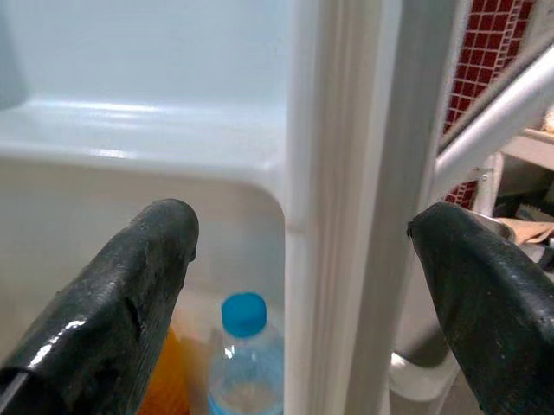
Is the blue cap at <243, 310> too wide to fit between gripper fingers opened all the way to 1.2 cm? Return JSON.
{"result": true}
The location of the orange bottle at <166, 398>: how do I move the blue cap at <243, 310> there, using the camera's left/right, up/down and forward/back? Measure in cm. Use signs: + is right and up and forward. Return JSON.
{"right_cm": -7.0, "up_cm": -9.5, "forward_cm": 7.3}
